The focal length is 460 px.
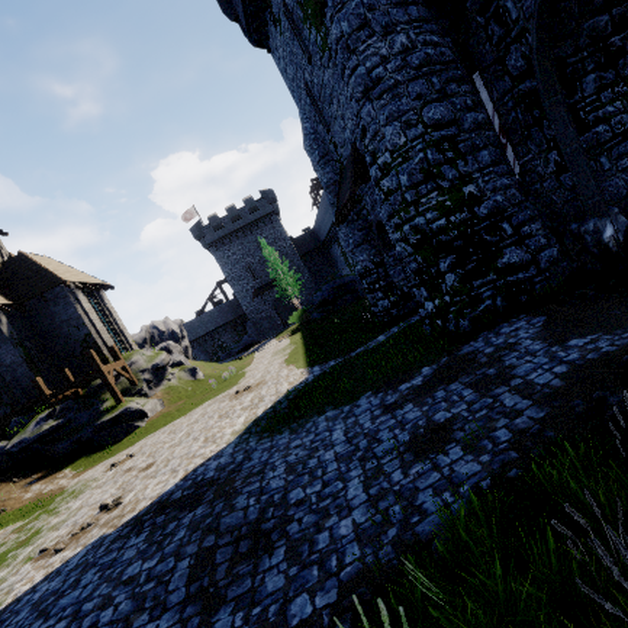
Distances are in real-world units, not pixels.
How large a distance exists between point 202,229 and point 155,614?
59630mm

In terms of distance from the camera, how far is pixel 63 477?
21.6 metres

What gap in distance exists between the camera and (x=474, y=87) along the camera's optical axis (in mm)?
13062

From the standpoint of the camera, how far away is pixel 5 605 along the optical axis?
351 inches

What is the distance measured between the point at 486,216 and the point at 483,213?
13 centimetres

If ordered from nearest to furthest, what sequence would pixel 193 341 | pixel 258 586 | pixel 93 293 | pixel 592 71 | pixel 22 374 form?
pixel 258 586 < pixel 592 71 < pixel 22 374 < pixel 93 293 < pixel 193 341

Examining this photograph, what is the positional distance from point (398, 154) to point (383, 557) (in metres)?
10.2

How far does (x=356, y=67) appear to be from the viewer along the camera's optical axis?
1261cm

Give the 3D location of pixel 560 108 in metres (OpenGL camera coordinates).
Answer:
(5.78, 4.78, -10.52)

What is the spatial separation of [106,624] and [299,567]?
2.93 metres

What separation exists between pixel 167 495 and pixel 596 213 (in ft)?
39.5

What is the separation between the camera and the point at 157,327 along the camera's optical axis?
39684 mm

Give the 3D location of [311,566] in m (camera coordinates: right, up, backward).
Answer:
(-0.02, -3.07, -5.48)

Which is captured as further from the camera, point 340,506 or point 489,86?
point 489,86

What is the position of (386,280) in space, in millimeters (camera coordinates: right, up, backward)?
(3293, 1423, -20414)

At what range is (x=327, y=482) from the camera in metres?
7.54

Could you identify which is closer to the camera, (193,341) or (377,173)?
(377,173)

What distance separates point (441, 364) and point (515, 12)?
27.3ft

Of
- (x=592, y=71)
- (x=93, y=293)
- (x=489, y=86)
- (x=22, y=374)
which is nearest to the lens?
(x=592, y=71)

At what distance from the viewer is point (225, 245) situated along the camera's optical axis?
208 feet

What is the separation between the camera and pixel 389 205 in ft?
42.7

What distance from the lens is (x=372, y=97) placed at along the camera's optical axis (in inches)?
495

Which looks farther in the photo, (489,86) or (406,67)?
(489,86)
